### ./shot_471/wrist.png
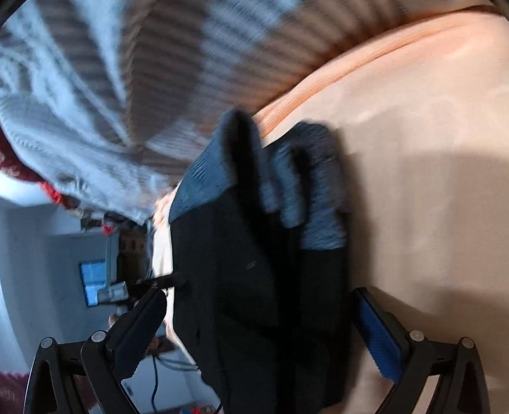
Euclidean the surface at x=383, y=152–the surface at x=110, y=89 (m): 0.182
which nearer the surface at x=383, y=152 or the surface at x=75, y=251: surface at x=383, y=152
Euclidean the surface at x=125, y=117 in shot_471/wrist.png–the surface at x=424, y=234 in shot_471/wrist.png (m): 0.230
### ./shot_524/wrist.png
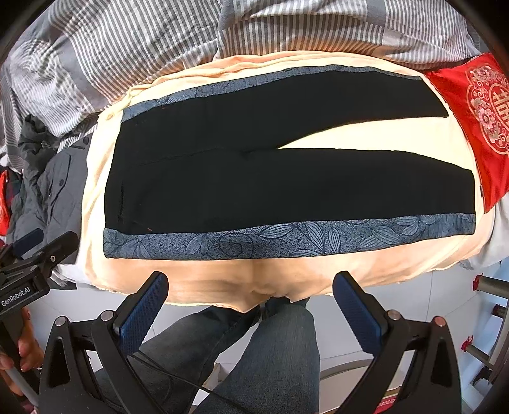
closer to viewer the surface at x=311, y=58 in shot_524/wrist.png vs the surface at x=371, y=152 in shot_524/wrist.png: surface at x=371, y=152 in shot_524/wrist.png
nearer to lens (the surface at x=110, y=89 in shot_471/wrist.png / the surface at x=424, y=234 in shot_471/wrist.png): surface at x=424, y=234 in shot_471/wrist.png
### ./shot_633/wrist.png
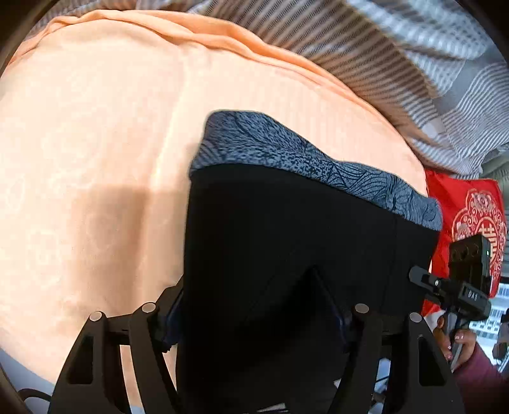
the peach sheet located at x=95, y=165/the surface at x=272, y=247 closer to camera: surface at x=272, y=247
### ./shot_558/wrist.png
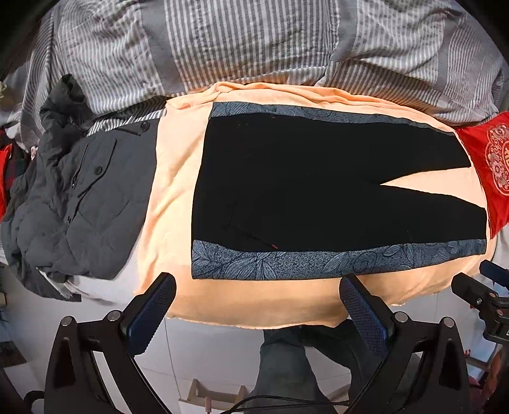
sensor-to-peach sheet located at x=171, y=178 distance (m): 0.362
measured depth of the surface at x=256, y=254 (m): 0.313
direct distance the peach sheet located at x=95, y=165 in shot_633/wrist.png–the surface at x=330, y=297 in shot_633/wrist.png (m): 0.194
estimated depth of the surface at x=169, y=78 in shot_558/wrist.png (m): 0.305
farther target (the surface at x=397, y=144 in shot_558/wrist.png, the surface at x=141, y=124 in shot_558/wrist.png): surface at x=141, y=124 in shot_558/wrist.png
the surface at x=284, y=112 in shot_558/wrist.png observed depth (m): 0.378
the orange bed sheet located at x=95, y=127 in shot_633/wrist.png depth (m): 0.120
